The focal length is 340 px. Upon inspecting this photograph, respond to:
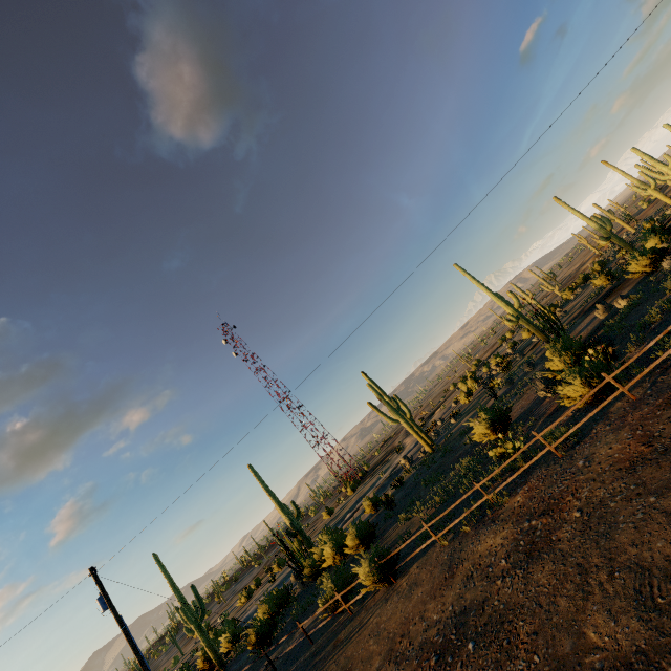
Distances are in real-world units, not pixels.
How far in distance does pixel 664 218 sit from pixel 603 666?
57515mm

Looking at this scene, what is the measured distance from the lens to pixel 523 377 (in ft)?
86.6

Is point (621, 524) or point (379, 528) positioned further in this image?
point (379, 528)

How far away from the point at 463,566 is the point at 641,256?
76.9 feet

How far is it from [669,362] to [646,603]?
810cm

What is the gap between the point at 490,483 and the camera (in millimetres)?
12750

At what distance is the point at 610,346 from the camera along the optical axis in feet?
50.2

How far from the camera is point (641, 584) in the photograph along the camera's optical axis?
4723 mm

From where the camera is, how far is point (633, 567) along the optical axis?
503 cm

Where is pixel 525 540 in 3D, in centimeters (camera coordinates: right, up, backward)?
(452, -487, -797)

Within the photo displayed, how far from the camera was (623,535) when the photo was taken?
5.69 meters

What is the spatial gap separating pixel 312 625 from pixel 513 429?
13.5m

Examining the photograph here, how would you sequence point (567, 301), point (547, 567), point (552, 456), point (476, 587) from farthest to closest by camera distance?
point (567, 301)
point (552, 456)
point (476, 587)
point (547, 567)

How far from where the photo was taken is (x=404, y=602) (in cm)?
1048

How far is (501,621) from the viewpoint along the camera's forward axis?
6383 millimetres

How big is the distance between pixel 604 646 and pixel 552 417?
35.7 ft

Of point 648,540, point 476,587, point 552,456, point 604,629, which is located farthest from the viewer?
point 552,456

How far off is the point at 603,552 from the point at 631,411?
501cm

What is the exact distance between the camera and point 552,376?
16.5 meters

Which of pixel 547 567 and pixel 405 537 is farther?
pixel 405 537

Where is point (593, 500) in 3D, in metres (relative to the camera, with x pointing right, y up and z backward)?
(5.51, -3.52, -7.16)

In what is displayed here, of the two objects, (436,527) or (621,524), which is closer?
(621,524)

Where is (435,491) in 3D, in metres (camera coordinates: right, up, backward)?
(5.60, -8.71, -18.77)
